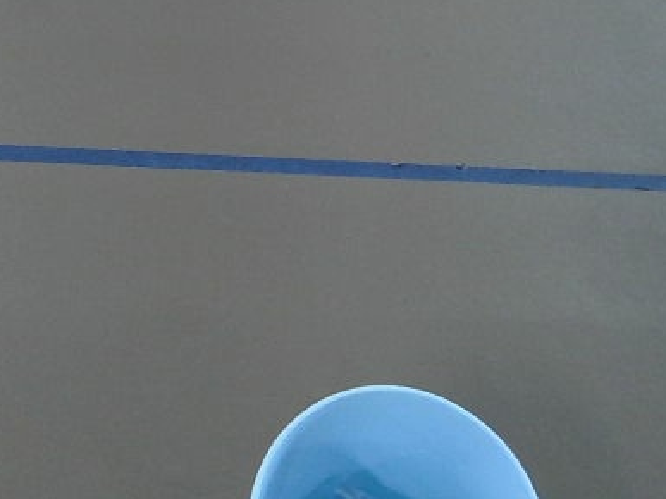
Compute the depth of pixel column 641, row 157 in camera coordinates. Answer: roughly 15.8 in
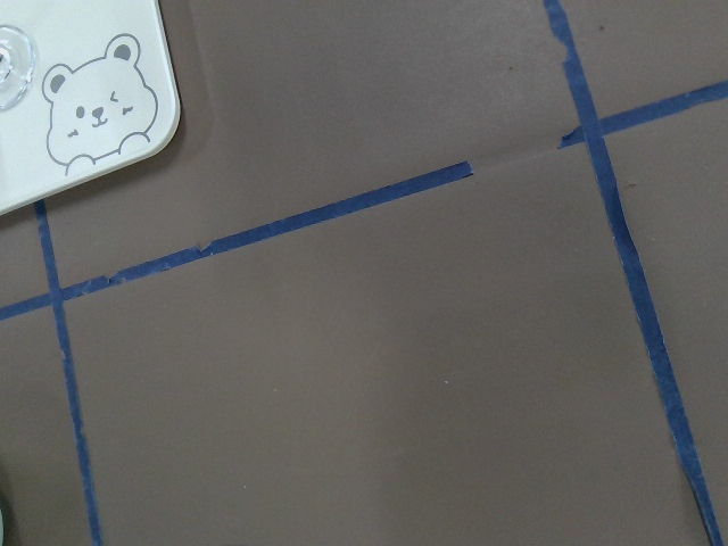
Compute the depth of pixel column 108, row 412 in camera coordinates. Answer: roughly 15.3 in
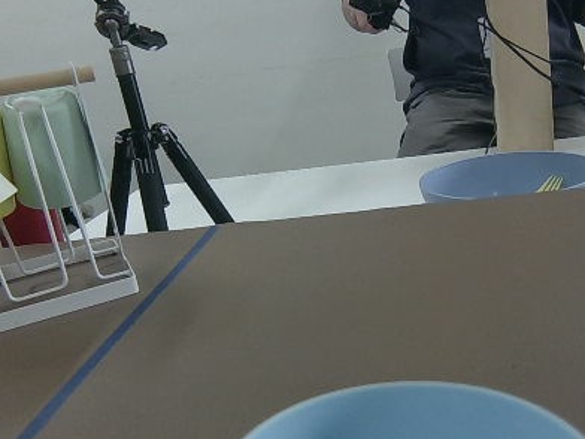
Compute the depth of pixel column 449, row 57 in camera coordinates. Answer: roughly 59.2 in
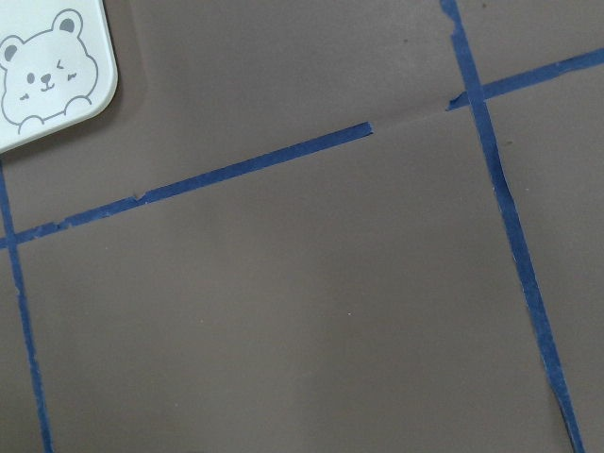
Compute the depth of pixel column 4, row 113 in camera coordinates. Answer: roughly 15.2 in
